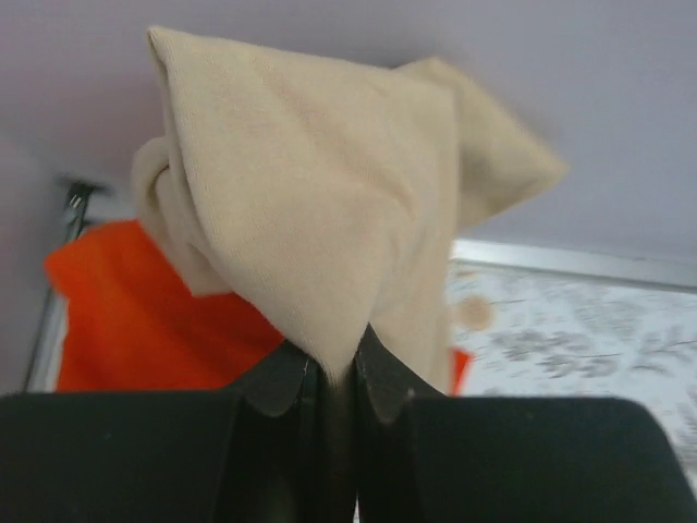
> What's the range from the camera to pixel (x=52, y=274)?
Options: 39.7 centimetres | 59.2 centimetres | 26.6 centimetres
26.6 centimetres
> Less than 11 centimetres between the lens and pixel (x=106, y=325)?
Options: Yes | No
No
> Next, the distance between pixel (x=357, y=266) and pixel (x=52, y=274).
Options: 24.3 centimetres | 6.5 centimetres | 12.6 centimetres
24.3 centimetres
